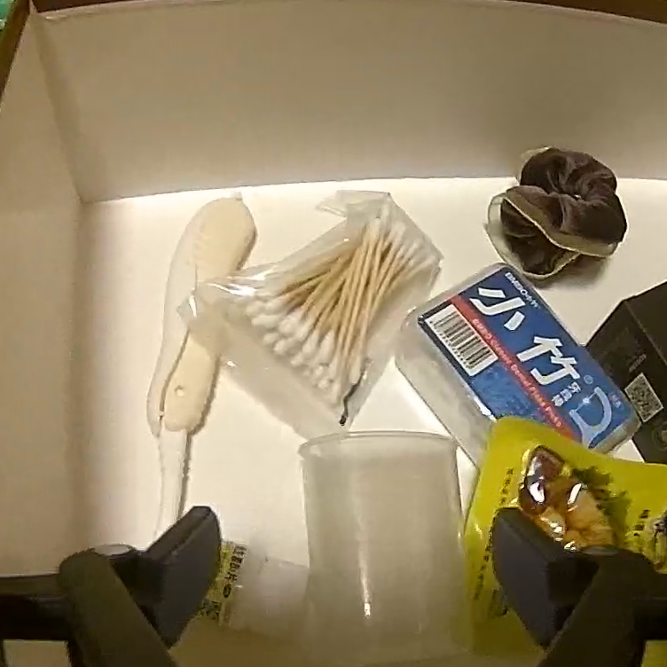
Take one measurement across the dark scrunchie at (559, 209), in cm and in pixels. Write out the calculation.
Actual size ≈ 4.9 cm
Edge pixels: (517, 182), (610, 256)
Size in pixels = √((610 - 517)² + (256 - 182)²) = 119 px
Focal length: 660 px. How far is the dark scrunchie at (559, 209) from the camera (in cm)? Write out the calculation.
Distance from the camera = focal length · actual size / size in pixels = 660 · 4.9 / 119 = 27.2 cm
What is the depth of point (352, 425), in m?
0.24
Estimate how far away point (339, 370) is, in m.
0.24
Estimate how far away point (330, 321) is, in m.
0.24
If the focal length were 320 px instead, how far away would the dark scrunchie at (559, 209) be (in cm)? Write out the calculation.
Distance from the camera = focal length · actual size / size in pixels = 320 · 4.9 / 119 = 13.2 cm
